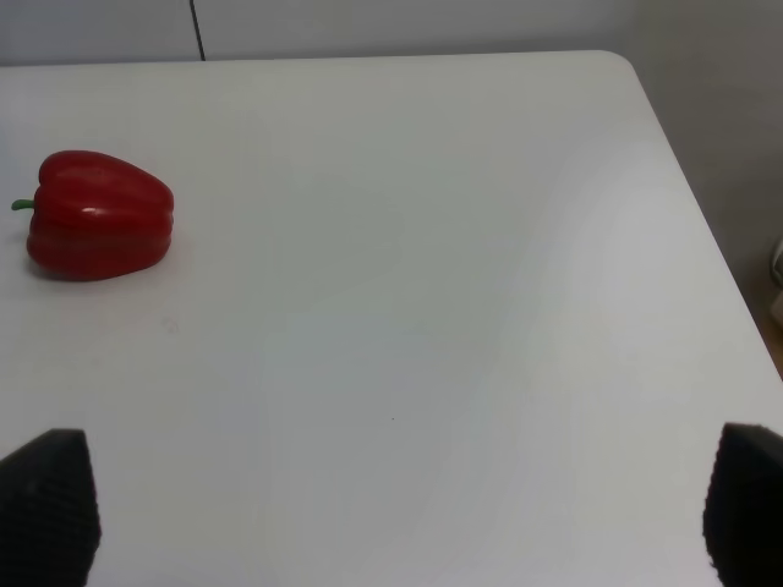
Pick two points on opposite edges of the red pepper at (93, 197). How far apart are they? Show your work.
True size ≈ 8.2 cm
Edge pixels: (88, 280), (96, 153)
Size in the image = √((96 − 88)² + (280 − 153)²) = 127 px
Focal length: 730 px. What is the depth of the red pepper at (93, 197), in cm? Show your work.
Depth = focal length × true size / size in the image = 730 × 8.2 / 127 = 47.1 cm
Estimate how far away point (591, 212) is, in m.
0.540
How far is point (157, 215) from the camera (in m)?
0.476
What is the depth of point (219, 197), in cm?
55.4
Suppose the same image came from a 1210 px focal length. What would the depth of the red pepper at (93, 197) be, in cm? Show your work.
Depth = focal length × true size / size in the image = 1210 × 8.2 / 127 = 78.1 cm
